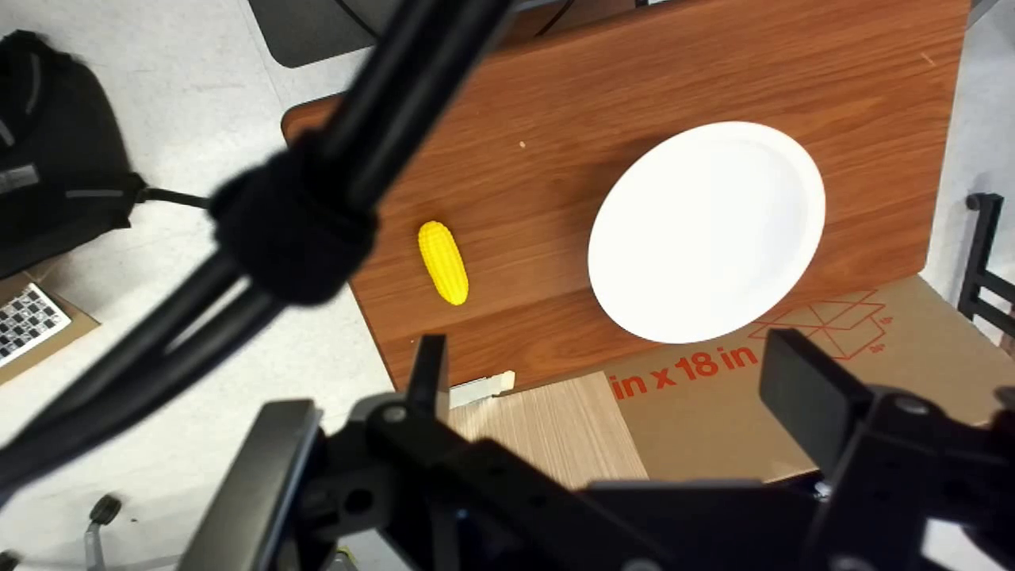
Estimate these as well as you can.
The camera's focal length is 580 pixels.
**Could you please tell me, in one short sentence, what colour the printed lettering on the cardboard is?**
The lettering is red.

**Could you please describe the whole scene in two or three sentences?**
A wood-topped table holds a toy-like yellow corn cob and a round white plate, seen from above with black gripper jaws at the bottom of the view. Thick black cables cross the left side, and a printed cardboard piece lies along the table's lower edge. A pale floor with a black bag on it is visible to the left.

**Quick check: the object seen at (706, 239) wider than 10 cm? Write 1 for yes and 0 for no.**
1

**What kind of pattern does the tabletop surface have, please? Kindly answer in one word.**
Woodgrain

